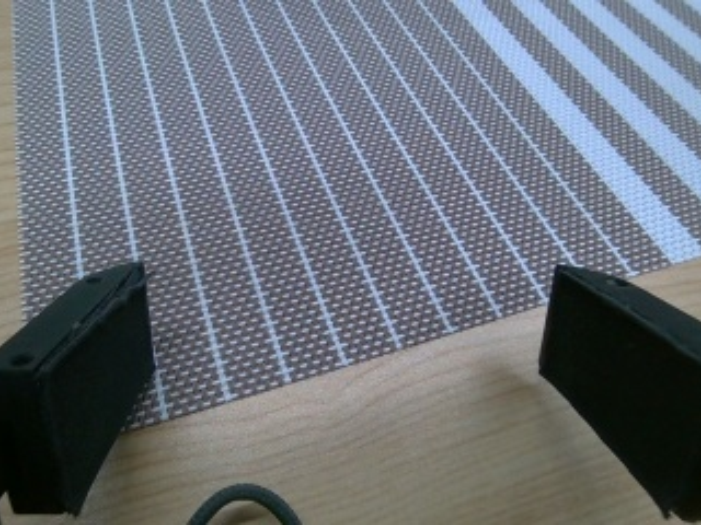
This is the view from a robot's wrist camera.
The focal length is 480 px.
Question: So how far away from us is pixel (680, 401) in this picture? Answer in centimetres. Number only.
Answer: 6.6

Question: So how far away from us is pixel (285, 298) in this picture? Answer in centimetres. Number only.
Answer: 10.8

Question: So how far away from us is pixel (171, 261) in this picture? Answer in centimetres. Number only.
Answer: 10.9

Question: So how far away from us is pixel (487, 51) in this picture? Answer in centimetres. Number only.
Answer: 16.6

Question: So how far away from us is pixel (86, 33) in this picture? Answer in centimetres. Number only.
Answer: 14.8

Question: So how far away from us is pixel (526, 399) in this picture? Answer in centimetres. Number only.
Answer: 10.3

